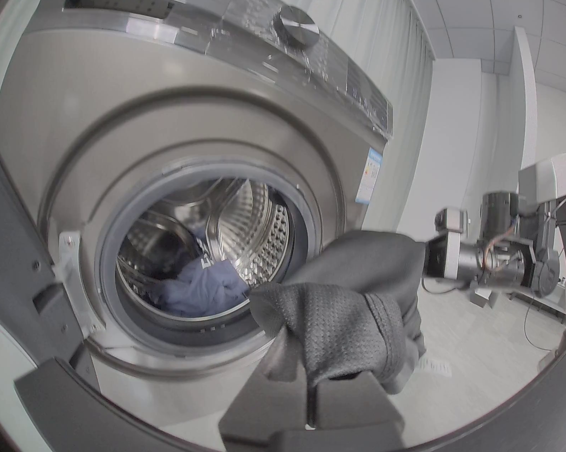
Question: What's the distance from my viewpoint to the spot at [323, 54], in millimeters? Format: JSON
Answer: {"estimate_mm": 181}

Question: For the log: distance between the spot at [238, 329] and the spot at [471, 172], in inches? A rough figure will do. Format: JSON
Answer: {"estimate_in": 103}

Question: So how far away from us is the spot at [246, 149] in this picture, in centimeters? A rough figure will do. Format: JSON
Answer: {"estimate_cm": 20}

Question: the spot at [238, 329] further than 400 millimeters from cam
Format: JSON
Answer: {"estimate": false}

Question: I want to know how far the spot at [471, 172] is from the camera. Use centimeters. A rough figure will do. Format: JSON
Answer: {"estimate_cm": 142}

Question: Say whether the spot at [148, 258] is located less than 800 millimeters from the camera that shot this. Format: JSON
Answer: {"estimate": true}

